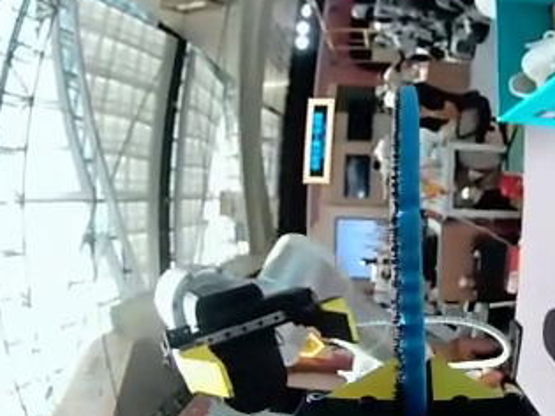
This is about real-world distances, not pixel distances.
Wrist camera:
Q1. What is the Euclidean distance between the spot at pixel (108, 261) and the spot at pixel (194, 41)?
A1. 3.99 metres

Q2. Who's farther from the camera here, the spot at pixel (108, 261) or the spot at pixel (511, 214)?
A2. The spot at pixel (108, 261)

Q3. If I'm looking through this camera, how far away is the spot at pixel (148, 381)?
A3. 4.74 metres

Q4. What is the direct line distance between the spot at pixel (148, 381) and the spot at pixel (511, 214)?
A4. 5.01 metres

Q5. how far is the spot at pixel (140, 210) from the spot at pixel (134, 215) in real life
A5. 0.13 metres

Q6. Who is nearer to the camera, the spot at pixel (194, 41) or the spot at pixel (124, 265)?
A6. The spot at pixel (124, 265)

